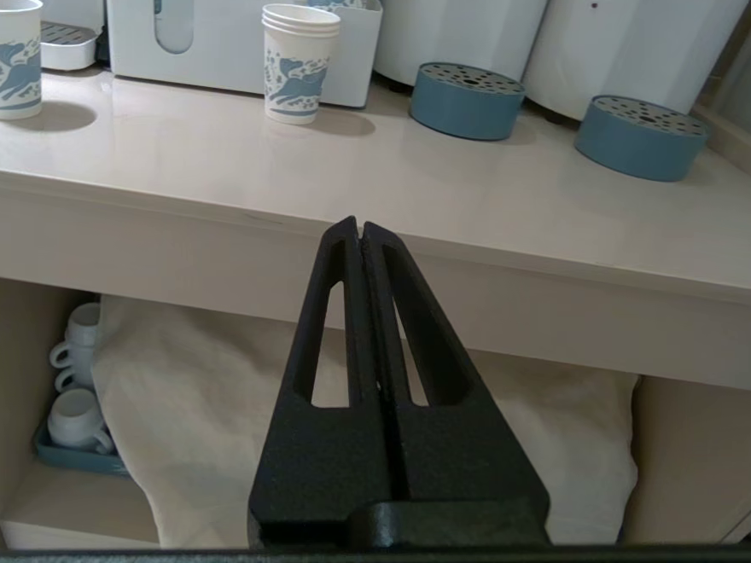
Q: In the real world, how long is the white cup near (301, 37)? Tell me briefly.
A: Around 11.0 cm long.
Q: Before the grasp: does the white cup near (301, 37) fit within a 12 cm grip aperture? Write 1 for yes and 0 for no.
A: 1
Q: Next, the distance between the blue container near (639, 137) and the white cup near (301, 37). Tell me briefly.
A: roughly 34.9 cm
